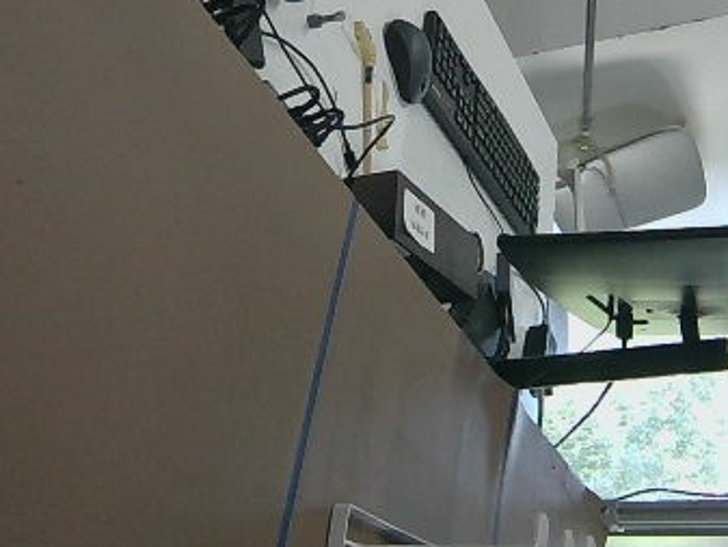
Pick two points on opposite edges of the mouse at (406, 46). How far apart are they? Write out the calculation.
Real size ≈ 9.8 cm
Opposite edges: (398, 20), (422, 94)
Size in pixels = √((422 − 398)² + (94 − 20)²) = 78 px
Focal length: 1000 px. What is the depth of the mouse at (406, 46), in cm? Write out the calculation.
Depth = focal length × real size ÷ size in pixels = 1000 × 9.8 ÷ 78 = 125.6 cm
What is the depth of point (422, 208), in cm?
111.3
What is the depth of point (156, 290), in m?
0.633
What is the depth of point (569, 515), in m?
1.301
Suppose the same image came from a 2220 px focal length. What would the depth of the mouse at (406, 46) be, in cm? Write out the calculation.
Depth = focal length × real size ÷ size in pixels = 2220 × 9.8 ÷ 78 = 278.9 cm
